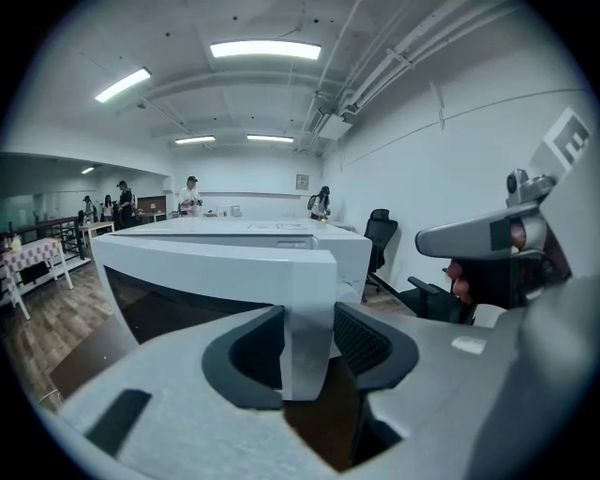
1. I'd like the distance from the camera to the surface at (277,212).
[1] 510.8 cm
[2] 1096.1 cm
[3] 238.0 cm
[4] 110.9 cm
[1] 510.8 cm
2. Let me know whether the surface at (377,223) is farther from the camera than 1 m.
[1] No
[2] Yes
[2] Yes
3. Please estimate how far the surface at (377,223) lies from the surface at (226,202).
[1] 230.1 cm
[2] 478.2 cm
[2] 478.2 cm
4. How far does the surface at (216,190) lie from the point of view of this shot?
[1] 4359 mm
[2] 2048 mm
[1] 4359 mm
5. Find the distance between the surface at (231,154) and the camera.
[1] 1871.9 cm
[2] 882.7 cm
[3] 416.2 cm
[3] 416.2 cm
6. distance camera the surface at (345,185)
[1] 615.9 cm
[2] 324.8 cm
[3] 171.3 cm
[2] 324.8 cm
